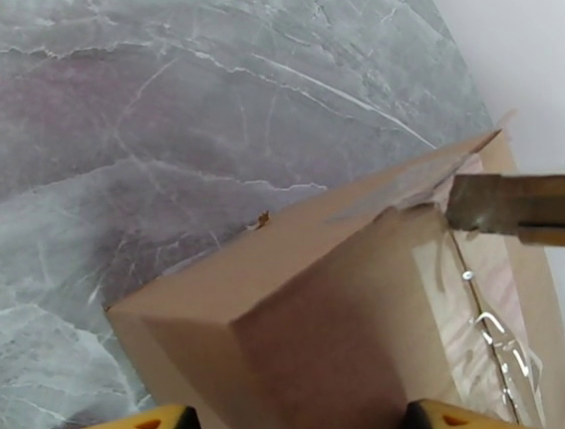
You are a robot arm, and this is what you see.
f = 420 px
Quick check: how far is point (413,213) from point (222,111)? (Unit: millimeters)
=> 187 mm
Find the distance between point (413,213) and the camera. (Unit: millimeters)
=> 117 mm
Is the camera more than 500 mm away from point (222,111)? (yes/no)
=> No
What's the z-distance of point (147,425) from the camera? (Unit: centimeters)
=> 7.7 cm
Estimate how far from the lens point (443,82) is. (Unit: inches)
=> 18.0 in
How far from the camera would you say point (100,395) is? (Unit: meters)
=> 0.192 m
